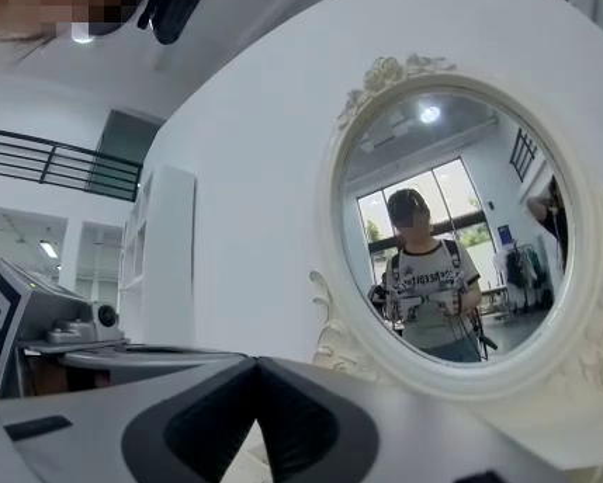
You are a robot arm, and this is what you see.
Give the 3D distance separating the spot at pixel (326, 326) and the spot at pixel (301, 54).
38.0 inches.
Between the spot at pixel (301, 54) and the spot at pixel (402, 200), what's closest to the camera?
The spot at pixel (402, 200).
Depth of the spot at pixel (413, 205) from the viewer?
16.6 inches.
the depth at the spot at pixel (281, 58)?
30.6 inches.
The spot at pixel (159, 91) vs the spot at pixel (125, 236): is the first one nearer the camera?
No.
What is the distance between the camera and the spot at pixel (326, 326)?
17.5 inches.
